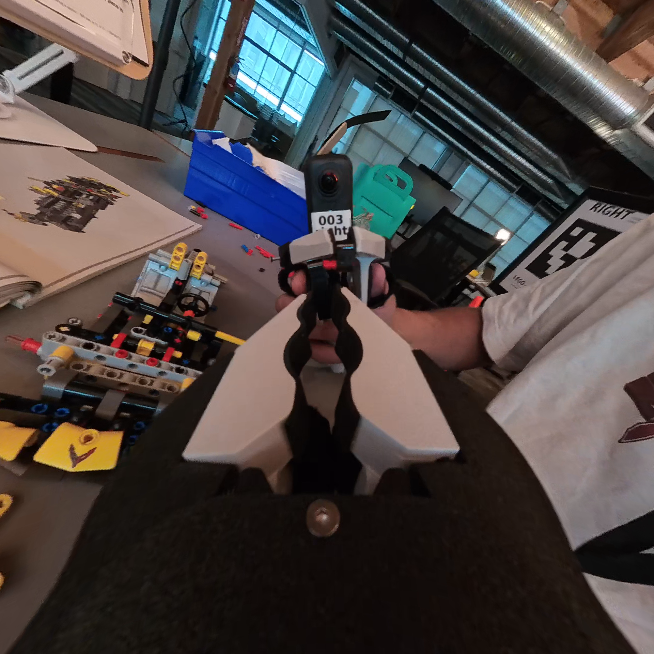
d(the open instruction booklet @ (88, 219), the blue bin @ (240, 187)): 252 mm
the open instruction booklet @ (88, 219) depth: 281 mm
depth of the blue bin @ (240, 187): 475 mm
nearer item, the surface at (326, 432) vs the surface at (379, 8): the surface at (326, 432)
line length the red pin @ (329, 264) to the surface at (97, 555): 116 mm
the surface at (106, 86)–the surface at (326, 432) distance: 5511 mm
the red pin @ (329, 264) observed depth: 131 mm
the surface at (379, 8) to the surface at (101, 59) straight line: 5768 mm
